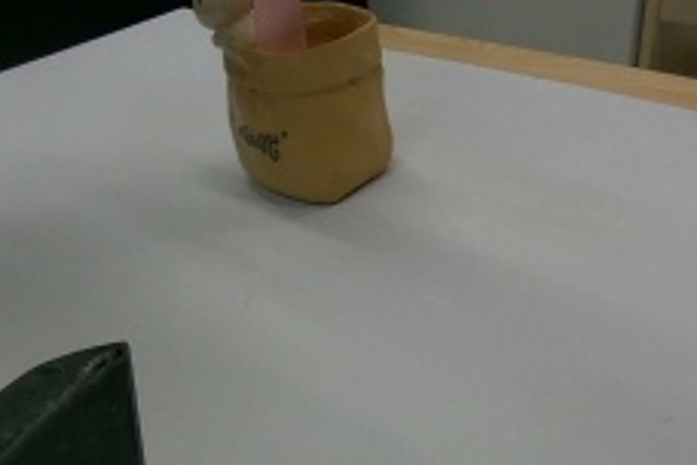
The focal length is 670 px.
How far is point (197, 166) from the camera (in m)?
0.38
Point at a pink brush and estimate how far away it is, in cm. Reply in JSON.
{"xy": [282, 10], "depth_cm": 30.0}
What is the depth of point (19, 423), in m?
0.07
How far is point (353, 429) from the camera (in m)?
0.22
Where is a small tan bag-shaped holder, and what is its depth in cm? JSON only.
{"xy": [304, 96], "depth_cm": 29.8}
